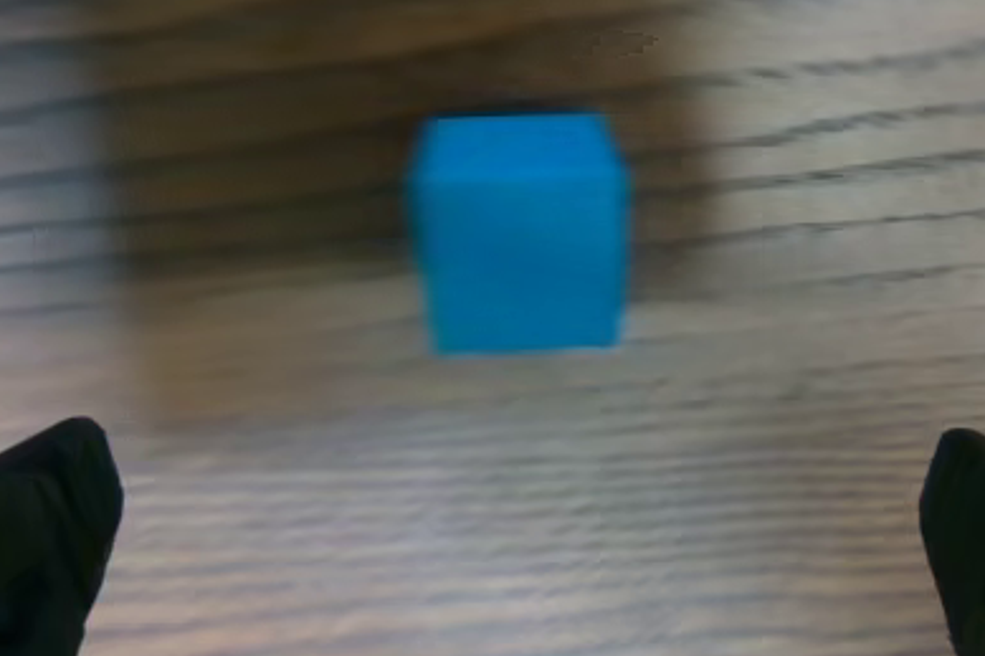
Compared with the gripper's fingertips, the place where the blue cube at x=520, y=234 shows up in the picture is higher.
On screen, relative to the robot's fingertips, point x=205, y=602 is lower.
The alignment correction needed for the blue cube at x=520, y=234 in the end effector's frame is 0.0 centimeters right and 2.2 centimeters up.
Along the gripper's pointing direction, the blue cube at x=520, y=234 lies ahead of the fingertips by 1.8 centimeters.
